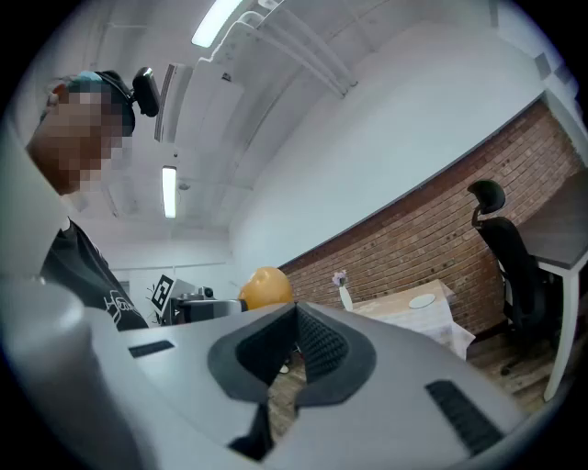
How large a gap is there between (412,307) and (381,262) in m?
0.64

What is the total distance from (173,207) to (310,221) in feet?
8.08

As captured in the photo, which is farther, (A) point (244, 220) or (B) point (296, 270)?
(A) point (244, 220)

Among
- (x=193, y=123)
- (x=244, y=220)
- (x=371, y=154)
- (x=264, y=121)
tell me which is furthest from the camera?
(x=244, y=220)

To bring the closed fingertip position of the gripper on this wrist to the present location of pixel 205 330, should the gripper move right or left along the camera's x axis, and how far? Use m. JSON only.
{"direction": "left", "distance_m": 0.039}

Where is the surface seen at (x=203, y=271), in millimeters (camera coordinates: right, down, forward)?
(-2233, 887, 2956)

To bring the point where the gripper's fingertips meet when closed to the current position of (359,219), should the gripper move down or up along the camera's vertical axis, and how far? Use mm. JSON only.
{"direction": "up", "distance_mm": 190}

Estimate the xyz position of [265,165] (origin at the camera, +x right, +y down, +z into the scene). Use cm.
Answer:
(-55.2, -126.2, 233.8)

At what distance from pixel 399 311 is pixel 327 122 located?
1.98m

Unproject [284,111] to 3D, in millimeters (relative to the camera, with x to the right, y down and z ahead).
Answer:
(-155, -1741, 1569)

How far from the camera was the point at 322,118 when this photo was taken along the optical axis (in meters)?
1.44

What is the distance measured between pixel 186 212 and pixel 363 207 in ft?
11.47

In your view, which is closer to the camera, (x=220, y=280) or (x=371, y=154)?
(x=371, y=154)

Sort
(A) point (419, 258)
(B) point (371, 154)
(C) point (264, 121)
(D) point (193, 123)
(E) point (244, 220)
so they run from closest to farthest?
(A) point (419, 258) < (B) point (371, 154) < (D) point (193, 123) < (C) point (264, 121) < (E) point (244, 220)

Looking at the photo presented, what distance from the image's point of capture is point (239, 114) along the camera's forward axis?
57.34 inches

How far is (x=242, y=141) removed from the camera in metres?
1.83

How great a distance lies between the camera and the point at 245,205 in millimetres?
2909

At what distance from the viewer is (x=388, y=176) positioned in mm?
988

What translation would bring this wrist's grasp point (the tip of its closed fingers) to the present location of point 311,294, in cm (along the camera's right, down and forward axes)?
(22.9, 74.5, 166.1)

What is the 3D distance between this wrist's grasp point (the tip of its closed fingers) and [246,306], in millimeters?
69

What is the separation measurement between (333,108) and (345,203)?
123.8cm

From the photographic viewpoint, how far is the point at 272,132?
1.82 m

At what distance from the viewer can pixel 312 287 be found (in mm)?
1762

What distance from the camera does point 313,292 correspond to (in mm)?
1747

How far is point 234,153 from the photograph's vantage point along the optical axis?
1969mm

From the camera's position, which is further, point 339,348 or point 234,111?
point 234,111

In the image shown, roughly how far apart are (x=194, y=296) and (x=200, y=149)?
2295 millimetres
